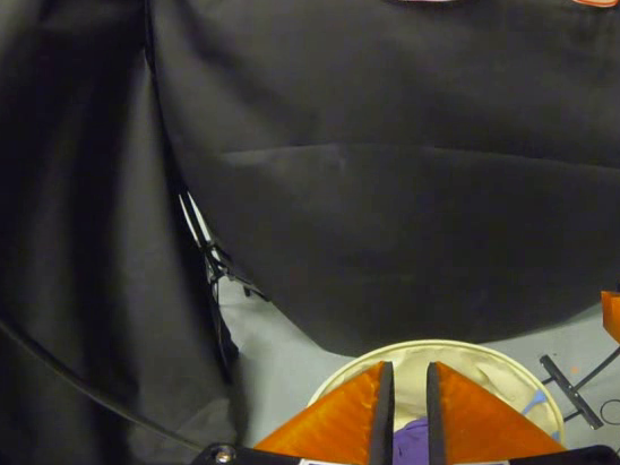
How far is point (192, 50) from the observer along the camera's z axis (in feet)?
1.39

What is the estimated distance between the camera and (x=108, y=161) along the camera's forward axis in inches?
19.14

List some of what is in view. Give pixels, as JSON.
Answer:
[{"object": "round laundry hamper", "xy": [484, 359]}, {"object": "black cloth wall", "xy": [473, 170]}, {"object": "purple garment", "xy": [410, 464]}]

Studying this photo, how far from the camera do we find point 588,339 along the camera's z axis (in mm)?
807

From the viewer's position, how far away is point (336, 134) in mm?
457

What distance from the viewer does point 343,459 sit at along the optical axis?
78mm
